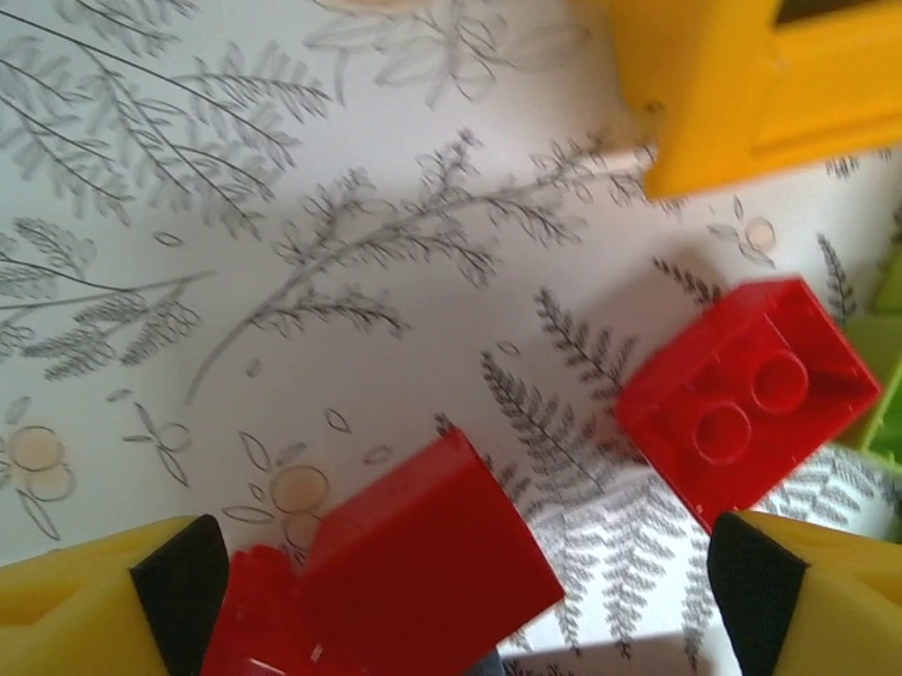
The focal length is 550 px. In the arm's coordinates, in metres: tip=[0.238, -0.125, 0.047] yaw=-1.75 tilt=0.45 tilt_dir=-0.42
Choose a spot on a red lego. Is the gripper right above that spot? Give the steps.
Red lego: pixel (423, 556)
Where the gripper would land: (463, 531)
Offset right in the image ≈ -0.007 m
Offset up in the image ≈ -0.004 m
Image right, in the arm's axes = (cos(yaw), sin(yaw)) = (cos(-1.75), sin(-1.75)) = (-0.178, -0.984)
Image up, in the arm's axes = (-sin(yaw), cos(yaw)) = (0.984, -0.178)
Move = offset right × image right + offset up × image up = -0.007 × (-0.178, -0.984) + (-0.004) × (0.984, -0.178) = (-0.003, 0.008) m
Goal = tip + move = (0.238, -0.125) + (-0.003, 0.008) = (0.235, -0.117) m
Distance to move = √((-0.003)² + 0.008²) = 0.009 m
Lined up (within 0.02 m)? 0.009 < 0.02, so yes
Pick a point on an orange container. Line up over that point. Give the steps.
Orange container: pixel (734, 83)
Where the gripper would land: (463, 531)
Offset right in the image ≈ 0.041 m
Offset up in the image ≈ 0.073 m
Image right, in the arm's axes = (cos(yaw), sin(yaw)) = (cos(-1.75), sin(-1.75)) = (-0.178, -0.984)
Image up, in the arm's axes = (-sin(yaw), cos(yaw)) = (0.984, -0.178)
Move = offset right × image right + offset up × image up = 0.041 × (-0.178, -0.984) + 0.073 × (0.984, -0.178) = (0.065, -0.053) m
Goal = tip + move = (0.238, -0.125) + (0.065, -0.053) = (0.303, -0.178) m
Distance to move = √(0.065² + (-0.053)²) = 0.084 m
Lined up to begin with (within 0.02 m)? 0.084 ≥ 0.02, so no
